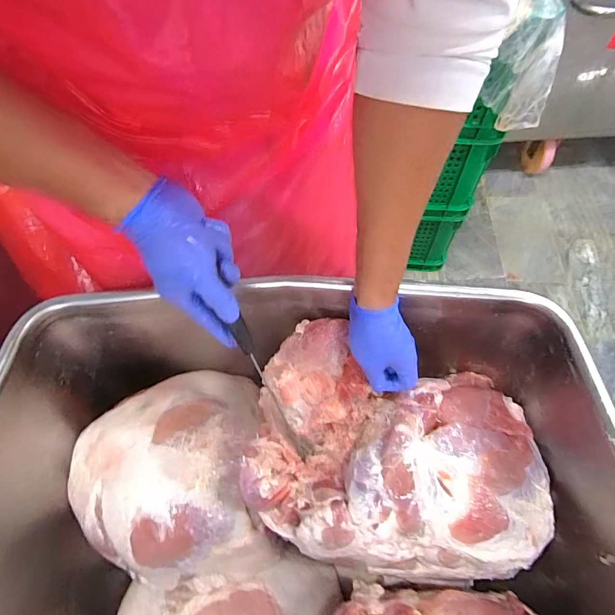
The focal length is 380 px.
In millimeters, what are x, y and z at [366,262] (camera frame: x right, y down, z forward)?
(59, -45, 382)

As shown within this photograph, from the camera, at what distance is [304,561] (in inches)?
21.48

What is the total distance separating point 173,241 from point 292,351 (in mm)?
231

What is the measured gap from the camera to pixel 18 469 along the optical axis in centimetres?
43.6

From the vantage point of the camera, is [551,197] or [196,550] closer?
[196,550]

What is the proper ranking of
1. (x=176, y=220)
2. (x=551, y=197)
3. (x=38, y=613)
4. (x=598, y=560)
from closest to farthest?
(x=176, y=220) < (x=598, y=560) < (x=38, y=613) < (x=551, y=197)

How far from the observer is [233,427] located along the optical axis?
0.524 m

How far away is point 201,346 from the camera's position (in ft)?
2.015

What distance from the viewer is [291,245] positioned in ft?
1.710

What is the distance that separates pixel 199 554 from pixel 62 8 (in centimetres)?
50.1

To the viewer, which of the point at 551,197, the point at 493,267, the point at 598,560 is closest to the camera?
the point at 598,560

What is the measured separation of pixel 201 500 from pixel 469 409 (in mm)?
347

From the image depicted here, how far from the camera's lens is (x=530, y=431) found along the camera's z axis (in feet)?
1.589

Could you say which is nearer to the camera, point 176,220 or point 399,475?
point 176,220

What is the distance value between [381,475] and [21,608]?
0.451 metres

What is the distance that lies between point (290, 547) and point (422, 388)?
0.300 meters

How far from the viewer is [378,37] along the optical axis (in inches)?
10.88

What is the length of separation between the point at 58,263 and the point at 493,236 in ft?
4.390

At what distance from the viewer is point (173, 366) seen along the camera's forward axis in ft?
2.097

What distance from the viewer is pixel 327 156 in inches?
18.63

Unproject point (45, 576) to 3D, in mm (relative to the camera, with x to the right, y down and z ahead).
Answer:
(-336, 344, 486)

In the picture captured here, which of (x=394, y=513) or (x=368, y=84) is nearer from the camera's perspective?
(x=368, y=84)

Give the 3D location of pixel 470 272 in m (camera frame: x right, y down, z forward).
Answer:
(0.559, -0.121, 1.299)
